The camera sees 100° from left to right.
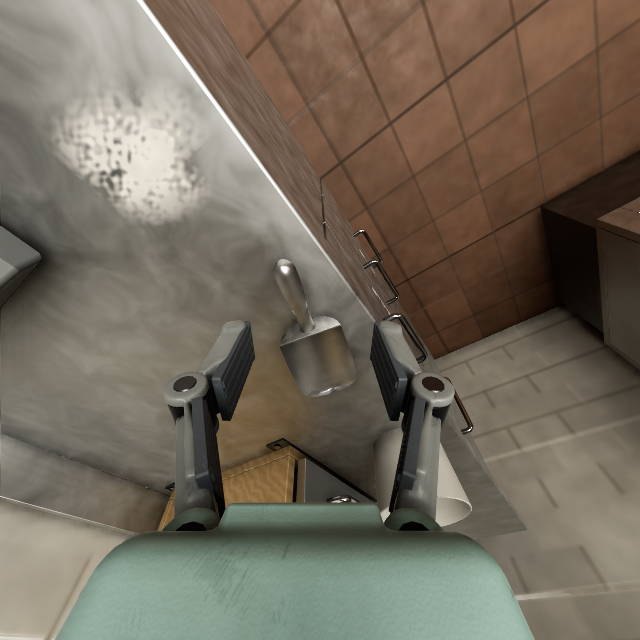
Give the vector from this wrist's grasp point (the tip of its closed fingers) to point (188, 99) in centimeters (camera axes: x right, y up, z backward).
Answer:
(-9.3, 17.8, -6.0)

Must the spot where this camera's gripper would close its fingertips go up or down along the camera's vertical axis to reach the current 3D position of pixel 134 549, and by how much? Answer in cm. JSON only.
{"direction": "down", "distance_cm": 2.3}

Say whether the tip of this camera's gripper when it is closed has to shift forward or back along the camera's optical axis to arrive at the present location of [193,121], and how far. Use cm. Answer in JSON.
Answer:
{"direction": "forward", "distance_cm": 6.8}

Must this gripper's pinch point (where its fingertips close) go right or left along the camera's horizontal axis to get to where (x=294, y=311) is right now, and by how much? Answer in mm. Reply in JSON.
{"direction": "left", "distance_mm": 22}

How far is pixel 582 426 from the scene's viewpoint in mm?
1024

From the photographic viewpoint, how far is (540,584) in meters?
0.838

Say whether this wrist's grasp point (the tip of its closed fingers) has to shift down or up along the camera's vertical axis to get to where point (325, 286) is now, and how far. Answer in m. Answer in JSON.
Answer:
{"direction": "up", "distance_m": 0.053}

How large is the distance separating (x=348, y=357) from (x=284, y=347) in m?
0.083

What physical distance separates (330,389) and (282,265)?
0.220m

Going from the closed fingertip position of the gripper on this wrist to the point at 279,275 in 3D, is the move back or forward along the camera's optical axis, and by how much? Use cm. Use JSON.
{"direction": "forward", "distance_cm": 10.6}

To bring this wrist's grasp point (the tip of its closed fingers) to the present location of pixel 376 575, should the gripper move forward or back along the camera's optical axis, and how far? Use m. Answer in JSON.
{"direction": "back", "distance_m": 0.094}

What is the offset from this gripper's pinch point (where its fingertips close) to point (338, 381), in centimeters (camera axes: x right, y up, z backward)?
(3.1, -7.2, -24.8)

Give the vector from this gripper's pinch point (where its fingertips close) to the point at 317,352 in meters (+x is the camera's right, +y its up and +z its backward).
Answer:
(0.001, -0.026, -0.212)

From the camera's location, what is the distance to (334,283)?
290 millimetres

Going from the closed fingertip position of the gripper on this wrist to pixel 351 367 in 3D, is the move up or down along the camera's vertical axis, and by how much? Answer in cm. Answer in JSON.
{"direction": "down", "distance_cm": 4.5}

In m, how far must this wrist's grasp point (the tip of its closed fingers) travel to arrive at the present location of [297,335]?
0.161

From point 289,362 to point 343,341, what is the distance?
0.069m

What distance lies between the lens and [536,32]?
0.789 metres

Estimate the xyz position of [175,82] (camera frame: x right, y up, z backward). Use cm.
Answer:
(-10.3, 17.0, -19.0)

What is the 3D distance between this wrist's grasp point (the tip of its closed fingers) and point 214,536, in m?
0.092
